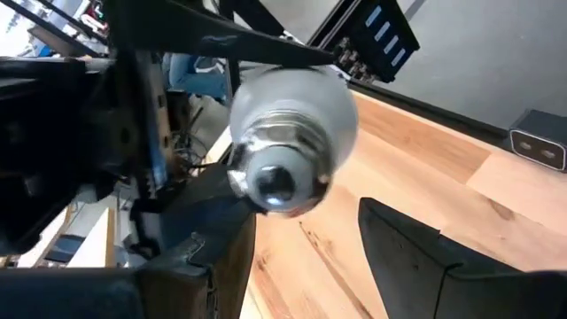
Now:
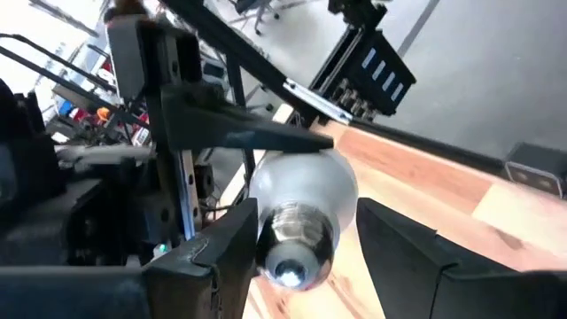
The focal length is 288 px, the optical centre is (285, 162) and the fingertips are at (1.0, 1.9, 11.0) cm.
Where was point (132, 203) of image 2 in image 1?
[82, 117]
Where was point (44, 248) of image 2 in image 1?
out of view
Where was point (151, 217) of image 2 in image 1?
[107, 137]
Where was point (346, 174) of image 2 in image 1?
[345, 97]
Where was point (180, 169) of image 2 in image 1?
[145, 82]
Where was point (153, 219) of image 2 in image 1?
[110, 139]
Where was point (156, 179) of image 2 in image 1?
[114, 94]
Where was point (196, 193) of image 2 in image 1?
[167, 121]
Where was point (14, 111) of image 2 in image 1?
out of view
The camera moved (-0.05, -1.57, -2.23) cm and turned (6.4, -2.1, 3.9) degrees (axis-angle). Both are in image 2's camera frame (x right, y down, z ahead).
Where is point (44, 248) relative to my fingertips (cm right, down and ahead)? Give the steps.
Match in image 1: out of view, so can't triangulate
Estimated depth ≈ 9.8 cm
Right of the camera ≈ -8.3 cm
Down from the camera ≈ 3.0 cm
From the fingertips = (right, down, depth) − fingertips = (-8.3, 3.0, 9.8) − (1.0, 1.9, 11.0) = (-9.3, 1.1, -1.2) cm
If I closed now, would that point be between the fingertips? no
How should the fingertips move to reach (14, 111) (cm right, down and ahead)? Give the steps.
Match in image 1: out of view, so can't triangulate
Estimated depth ≈ 10.1 cm
Right of the camera = (x − centre x) × depth ÷ focal length = (14 − 285) × 10.1 ÷ 288 = -9.5 cm
Down from the camera = (y − centre y) × depth ÷ focal length = (111 − 162) × 10.1 ÷ 288 = -1.8 cm
From the fingertips = (right, down, depth) − fingertips = (-9.5, -1.8, 10.1) − (1.0, 1.9, 11.0) = (-10.5, -3.7, -0.9) cm
If I closed now, would that point be between the fingertips? no
